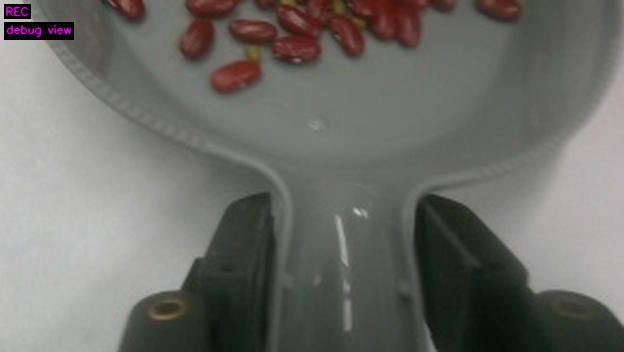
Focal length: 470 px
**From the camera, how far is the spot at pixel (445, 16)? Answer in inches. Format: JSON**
{"value_in": 6.7}

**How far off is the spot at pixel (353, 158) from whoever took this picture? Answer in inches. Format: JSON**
{"value_in": 5.0}

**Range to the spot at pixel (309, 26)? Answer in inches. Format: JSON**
{"value_in": 5.9}

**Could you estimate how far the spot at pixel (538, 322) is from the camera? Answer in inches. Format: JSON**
{"value_in": 2.5}

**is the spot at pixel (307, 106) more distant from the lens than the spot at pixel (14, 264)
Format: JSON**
{"value": true}

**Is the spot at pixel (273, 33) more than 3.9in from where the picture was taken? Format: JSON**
{"value": true}

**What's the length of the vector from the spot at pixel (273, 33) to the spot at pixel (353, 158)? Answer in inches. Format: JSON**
{"value_in": 1.9}

